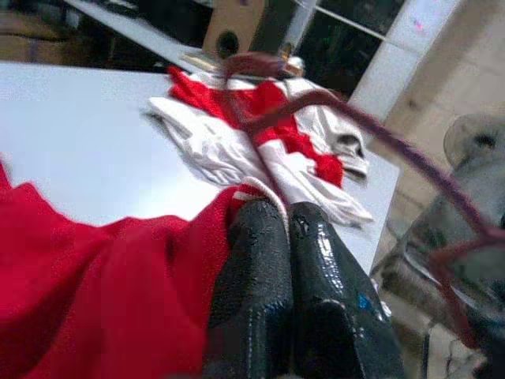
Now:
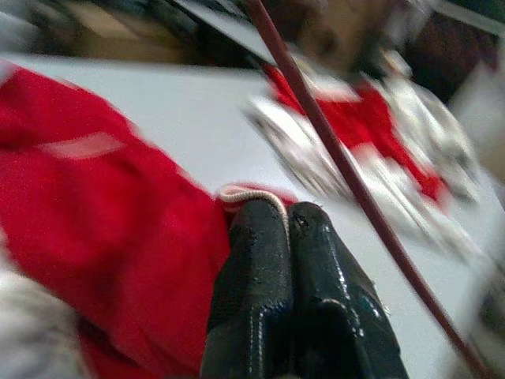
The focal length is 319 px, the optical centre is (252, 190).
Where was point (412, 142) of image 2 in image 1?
[311, 131]
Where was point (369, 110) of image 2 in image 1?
[269, 104]
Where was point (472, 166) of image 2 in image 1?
[362, 149]
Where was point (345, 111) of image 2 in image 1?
[247, 106]
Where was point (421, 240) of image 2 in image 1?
hidden
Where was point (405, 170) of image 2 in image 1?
[305, 156]
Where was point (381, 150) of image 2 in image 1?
[282, 139]
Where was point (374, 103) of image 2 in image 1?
[273, 97]
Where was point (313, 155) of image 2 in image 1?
[216, 147]
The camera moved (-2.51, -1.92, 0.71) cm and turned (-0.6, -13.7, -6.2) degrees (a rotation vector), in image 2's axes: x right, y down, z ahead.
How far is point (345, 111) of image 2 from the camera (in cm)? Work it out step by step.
In image 1: (247, 106)
Lens distortion: small
With the camera's turn undone = (247, 106) rotated by (0.6, 13.7, 6.2) degrees = (334, 104)
Shift in x = 334 - 345 = -11 px
Pixels from centre = 334 - 252 = 82 px
Depth = (focal length * move right - pixels from centre * move ahead) / shift = (319 * (-2.51) - 82 * 0.71) / (-11) = (-800.69 - 58.22) / (-11) = -858.91 / (-11) = 78.1 cm
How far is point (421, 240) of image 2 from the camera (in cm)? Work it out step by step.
In image 1: hidden, so can't triangulate
Depth: about 52.3 cm
